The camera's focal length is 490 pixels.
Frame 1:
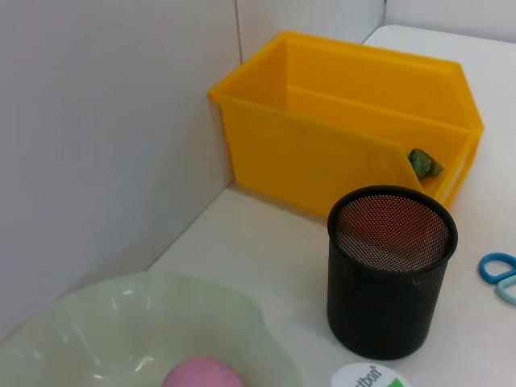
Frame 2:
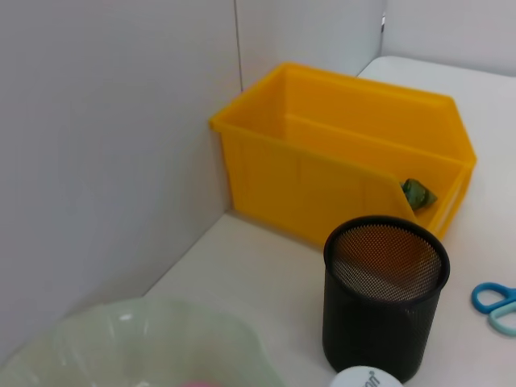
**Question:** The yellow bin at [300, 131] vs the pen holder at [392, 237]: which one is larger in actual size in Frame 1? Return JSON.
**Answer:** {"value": "yellow bin"}

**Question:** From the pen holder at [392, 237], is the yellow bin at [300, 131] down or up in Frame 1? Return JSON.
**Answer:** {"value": "up"}

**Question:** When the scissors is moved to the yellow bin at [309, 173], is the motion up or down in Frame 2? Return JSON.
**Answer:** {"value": "up"}

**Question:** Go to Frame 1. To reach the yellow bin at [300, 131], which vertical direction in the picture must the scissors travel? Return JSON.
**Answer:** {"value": "up"}

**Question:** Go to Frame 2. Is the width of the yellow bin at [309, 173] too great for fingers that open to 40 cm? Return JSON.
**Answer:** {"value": false}

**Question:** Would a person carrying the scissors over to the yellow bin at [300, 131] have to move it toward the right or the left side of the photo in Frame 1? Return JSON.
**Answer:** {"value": "left"}

